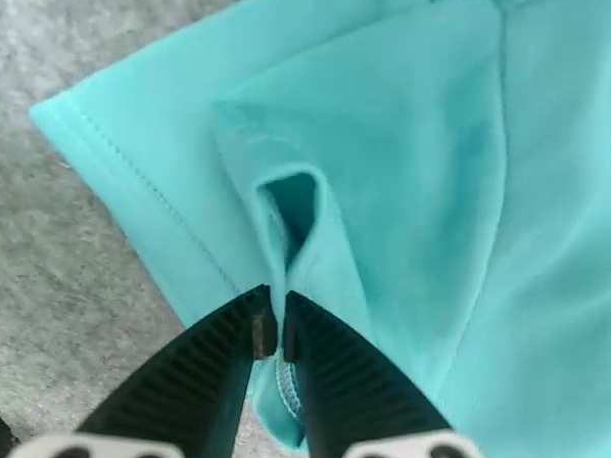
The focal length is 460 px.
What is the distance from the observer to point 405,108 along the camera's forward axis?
0.115m

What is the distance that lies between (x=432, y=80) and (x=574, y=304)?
0.285 ft

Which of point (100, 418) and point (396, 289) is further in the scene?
point (396, 289)

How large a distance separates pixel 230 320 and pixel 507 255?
82 millimetres

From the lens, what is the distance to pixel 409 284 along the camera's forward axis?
0.471ft

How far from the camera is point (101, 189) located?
0.438ft

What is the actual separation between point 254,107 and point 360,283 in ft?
0.204

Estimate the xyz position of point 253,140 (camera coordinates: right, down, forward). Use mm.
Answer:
(-13, -23, 117)

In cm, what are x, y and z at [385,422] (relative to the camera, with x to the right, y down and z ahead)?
(1.5, 3.5, 8.5)

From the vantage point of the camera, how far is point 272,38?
109 millimetres

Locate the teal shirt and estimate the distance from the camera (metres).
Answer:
(422, 184), 0.127 metres

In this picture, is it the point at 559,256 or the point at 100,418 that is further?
the point at 559,256

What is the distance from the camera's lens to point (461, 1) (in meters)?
0.105

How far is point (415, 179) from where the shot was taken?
0.413 ft

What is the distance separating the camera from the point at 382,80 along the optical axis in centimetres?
11.1

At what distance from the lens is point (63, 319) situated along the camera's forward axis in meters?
0.167

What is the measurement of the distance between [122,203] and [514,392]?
0.148 m

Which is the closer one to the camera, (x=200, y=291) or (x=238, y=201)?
(x=238, y=201)
